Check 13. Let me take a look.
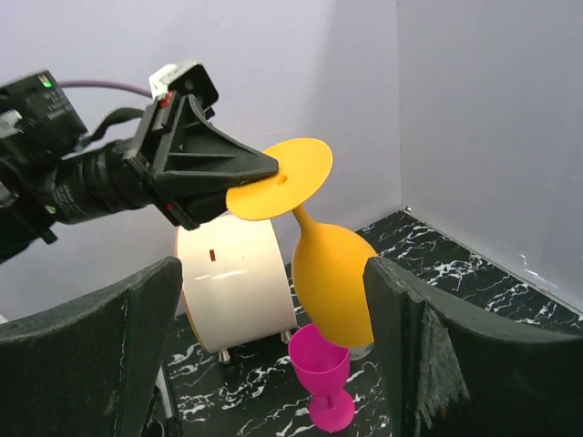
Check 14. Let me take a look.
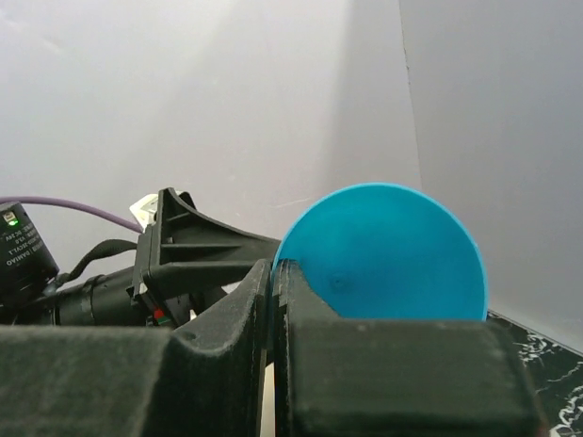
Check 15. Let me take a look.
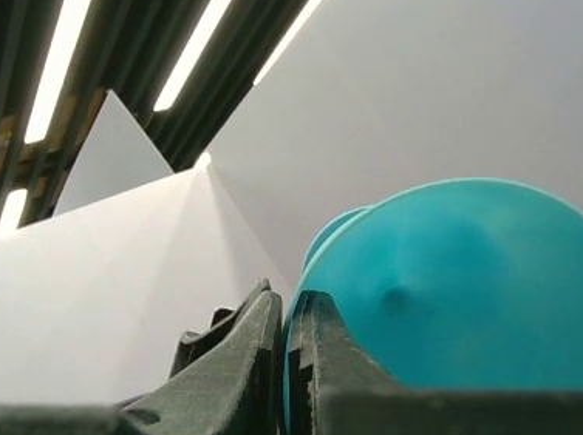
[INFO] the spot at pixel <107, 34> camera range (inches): 105.9
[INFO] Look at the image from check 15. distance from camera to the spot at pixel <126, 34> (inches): 112.1
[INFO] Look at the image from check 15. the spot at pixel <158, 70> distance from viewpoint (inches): 124.8
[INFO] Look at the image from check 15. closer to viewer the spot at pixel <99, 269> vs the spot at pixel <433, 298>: spot at pixel <433, 298>
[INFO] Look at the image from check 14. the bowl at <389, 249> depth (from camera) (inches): 6.5
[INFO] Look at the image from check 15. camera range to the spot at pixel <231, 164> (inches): 48.2
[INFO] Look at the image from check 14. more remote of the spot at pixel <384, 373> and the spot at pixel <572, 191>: spot at pixel <572, 191>
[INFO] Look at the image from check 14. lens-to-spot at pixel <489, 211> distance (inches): 28.7
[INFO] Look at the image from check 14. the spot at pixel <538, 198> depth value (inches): 25.0
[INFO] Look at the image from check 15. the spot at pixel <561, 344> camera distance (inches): 5.4
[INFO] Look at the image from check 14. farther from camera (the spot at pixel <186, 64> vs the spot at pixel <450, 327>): spot at pixel <186, 64>
